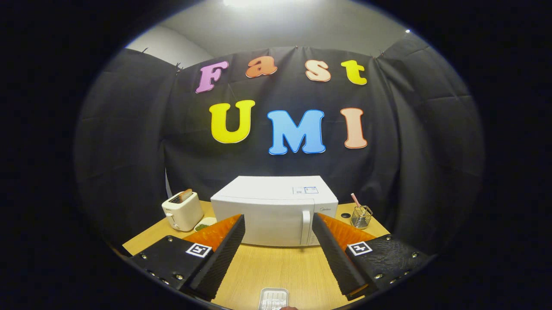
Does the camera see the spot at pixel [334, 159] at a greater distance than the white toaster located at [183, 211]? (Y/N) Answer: Y
